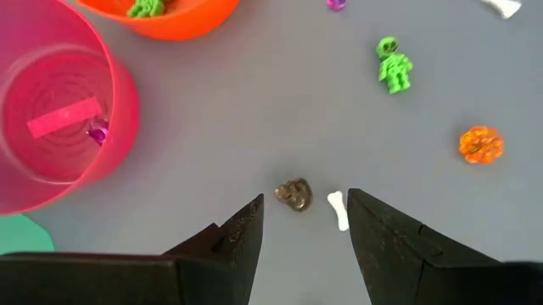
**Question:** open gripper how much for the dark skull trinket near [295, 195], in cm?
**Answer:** The dark skull trinket near [295, 195]: about 1.9 centimeters.

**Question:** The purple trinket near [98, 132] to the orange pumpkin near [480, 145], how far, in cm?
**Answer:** About 24.5 centimeters, straight-line.

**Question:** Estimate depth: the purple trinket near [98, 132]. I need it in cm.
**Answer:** Depth: 17.8 centimeters.

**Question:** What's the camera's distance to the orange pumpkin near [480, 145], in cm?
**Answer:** Close to 17.1 centimeters.

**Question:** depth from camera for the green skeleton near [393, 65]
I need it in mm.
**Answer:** Roughly 172 millimeters.

